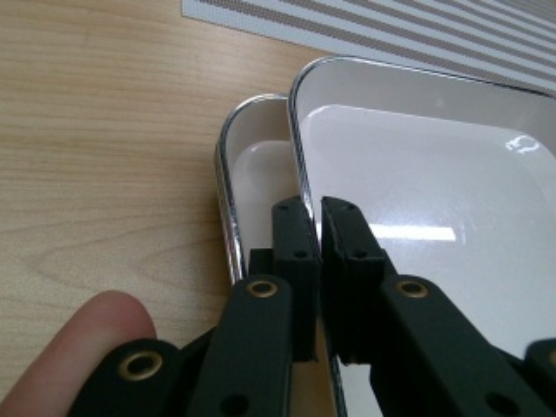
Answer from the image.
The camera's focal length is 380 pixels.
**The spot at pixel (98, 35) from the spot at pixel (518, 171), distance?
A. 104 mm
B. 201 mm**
B

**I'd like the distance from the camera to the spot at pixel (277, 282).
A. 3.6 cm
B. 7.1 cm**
B

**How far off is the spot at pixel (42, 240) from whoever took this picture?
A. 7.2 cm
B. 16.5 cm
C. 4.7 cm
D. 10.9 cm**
D

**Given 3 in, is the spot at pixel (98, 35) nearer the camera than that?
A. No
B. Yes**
A

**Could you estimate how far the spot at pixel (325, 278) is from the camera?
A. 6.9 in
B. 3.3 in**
B

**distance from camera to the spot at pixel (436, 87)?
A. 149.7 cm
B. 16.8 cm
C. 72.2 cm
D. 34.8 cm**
B

